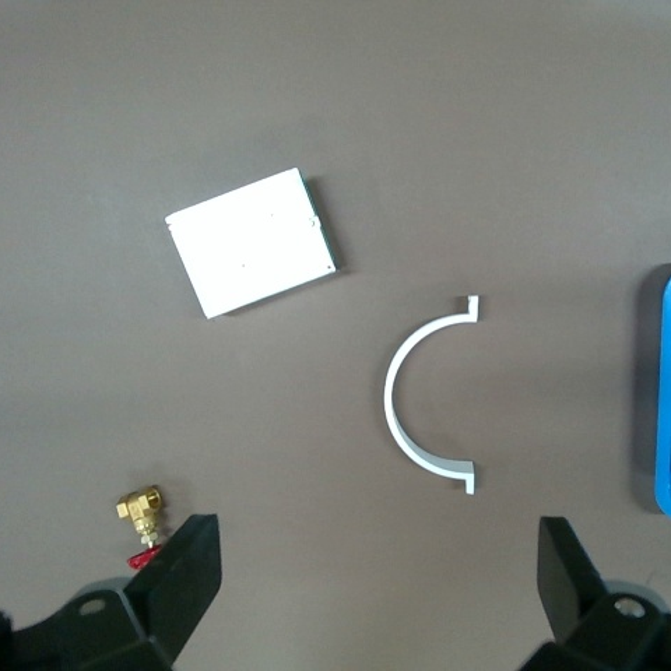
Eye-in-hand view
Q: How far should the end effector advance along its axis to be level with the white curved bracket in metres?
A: 0.376 metres
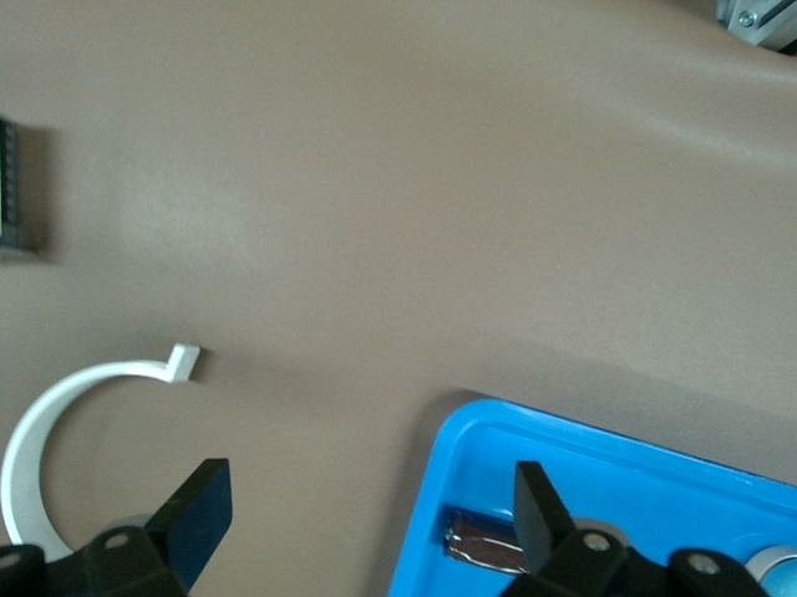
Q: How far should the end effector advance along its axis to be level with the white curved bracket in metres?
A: 0.151 metres
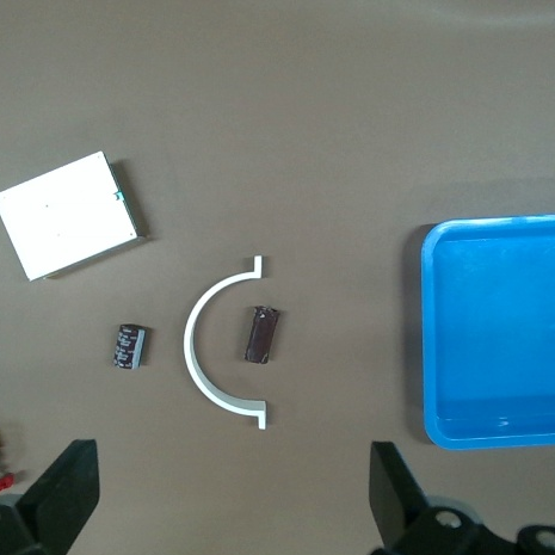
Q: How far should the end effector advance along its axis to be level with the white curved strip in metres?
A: 0.365 metres
